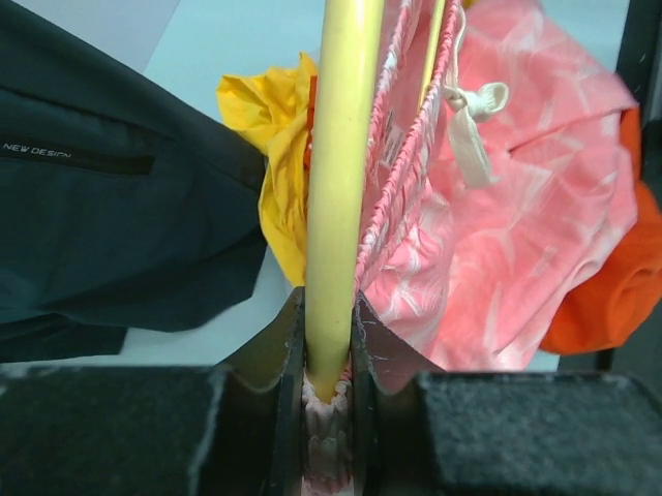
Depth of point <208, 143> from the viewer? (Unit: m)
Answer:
0.314 m
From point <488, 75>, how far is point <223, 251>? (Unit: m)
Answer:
0.340 m
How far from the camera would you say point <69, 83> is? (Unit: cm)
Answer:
21.4 cm
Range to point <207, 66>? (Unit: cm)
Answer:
65.0 cm
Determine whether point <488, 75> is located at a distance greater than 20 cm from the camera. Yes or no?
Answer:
yes
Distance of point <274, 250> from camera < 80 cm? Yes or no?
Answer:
yes
